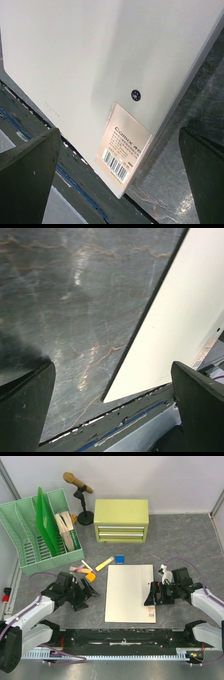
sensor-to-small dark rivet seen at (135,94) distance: 0.144 m
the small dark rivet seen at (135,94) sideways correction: 0.011 m to the right
